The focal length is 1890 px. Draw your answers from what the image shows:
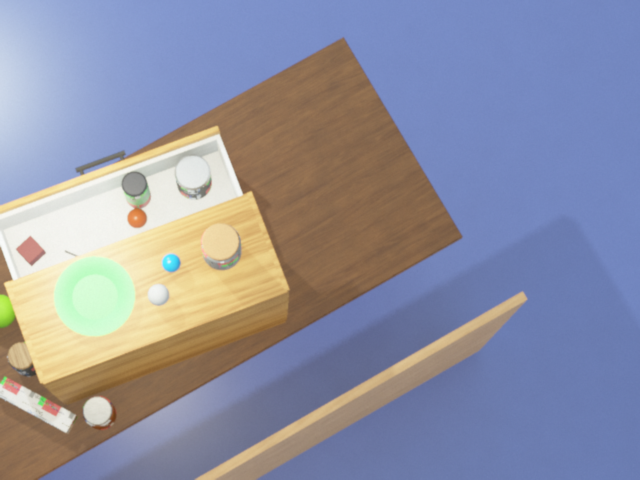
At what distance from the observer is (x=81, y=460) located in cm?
484.2

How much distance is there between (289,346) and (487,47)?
3.164 ft

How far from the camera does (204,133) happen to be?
3832 mm

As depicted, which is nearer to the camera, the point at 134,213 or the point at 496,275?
the point at 134,213

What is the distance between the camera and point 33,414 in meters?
4.12

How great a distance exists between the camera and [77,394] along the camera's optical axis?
13.335 ft

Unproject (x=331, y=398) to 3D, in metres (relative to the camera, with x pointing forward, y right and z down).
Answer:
(4.888, 0.030, 0.410)

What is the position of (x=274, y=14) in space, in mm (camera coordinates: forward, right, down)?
(5065, -122, -604)

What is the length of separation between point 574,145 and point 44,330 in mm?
1824

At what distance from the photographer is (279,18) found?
506.3 cm

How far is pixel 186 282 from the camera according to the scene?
148.23 inches

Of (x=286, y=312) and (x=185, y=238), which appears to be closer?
(x=185, y=238)

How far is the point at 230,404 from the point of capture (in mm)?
4878

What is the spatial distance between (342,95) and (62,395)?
0.94 metres

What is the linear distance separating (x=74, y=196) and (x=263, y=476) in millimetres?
1252

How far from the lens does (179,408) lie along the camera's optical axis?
4872 mm
